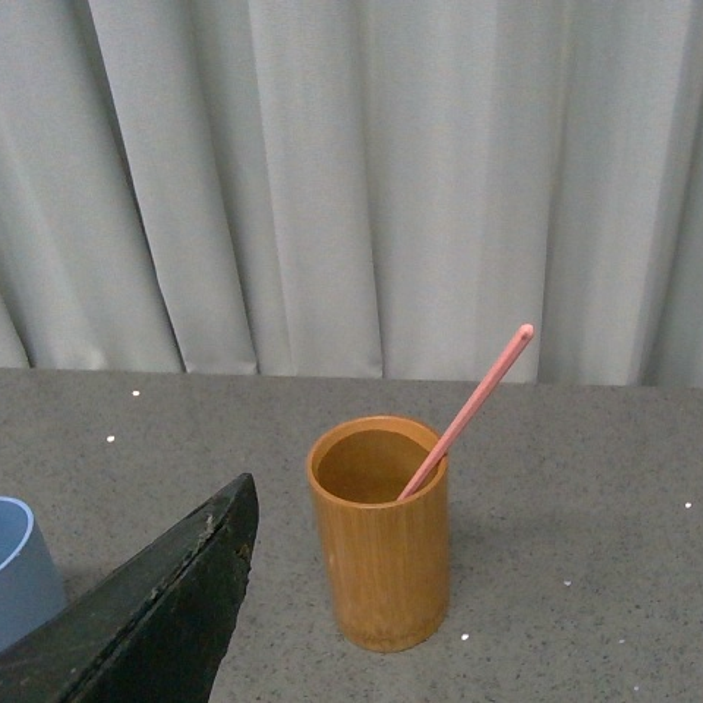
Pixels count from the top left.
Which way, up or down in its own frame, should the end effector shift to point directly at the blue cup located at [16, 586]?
down
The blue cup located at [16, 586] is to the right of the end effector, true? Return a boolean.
False
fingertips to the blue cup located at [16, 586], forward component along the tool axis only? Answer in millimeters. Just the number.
132
